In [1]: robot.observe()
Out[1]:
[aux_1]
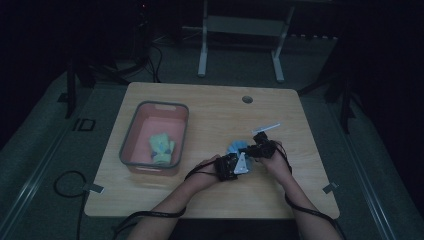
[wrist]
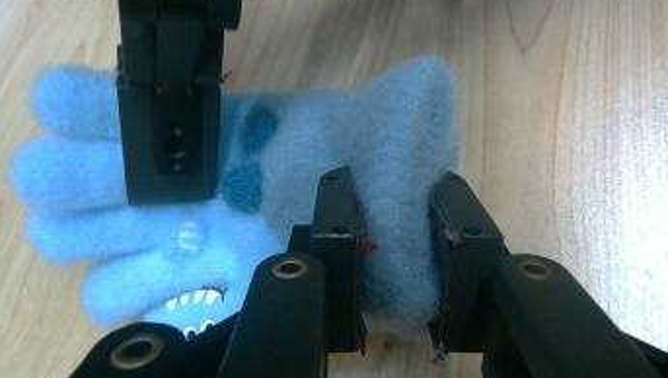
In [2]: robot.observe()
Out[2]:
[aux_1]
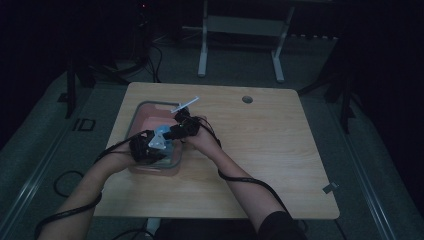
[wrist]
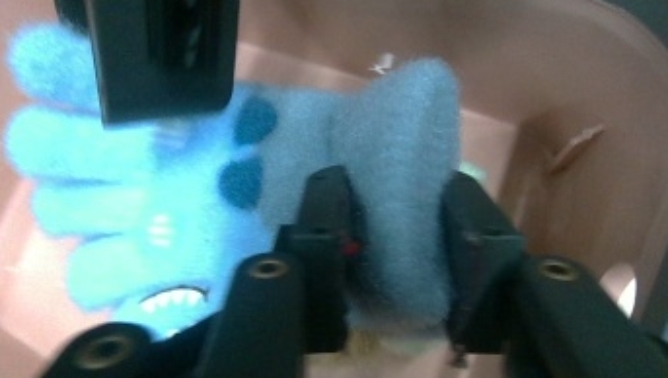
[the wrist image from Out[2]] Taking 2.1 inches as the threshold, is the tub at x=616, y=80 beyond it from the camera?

Yes

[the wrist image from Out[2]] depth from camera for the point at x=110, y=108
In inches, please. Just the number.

2.6

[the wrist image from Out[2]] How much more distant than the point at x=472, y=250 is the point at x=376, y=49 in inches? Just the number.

3.2

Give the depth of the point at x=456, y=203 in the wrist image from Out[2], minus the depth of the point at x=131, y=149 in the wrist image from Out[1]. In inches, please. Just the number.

-0.9

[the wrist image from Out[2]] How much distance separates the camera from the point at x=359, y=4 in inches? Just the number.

5.1

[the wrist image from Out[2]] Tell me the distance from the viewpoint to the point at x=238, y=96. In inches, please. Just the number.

4.0

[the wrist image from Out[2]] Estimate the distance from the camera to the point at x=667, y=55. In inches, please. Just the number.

3.1

